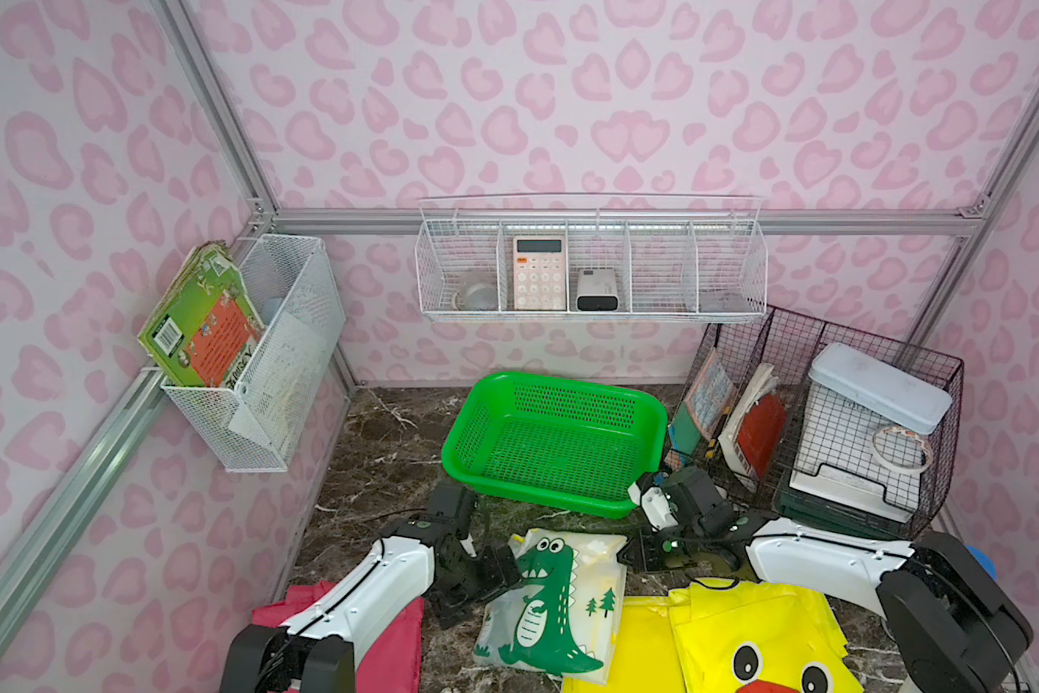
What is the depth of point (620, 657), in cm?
84.4
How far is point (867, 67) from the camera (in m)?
0.823
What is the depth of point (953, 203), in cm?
96.7
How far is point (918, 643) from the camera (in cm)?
47.9
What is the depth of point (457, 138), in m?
0.891
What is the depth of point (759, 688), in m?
0.823
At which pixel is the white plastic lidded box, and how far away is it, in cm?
(864, 423), 88.7 cm
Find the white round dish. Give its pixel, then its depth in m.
(480, 296), 0.945 m
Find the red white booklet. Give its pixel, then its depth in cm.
(751, 441), 103.3 cm
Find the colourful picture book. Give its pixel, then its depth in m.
(710, 396), 1.105 m
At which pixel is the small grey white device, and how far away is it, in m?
(596, 291), 0.927 m
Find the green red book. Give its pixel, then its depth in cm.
(208, 327), 73.9 cm
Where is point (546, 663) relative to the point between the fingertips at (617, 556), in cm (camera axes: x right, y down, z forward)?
-10.5, 13.9, -6.9
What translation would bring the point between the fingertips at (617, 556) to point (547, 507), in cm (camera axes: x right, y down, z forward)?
-12.1, -5.7, 14.0
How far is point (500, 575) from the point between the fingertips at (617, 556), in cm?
19.5
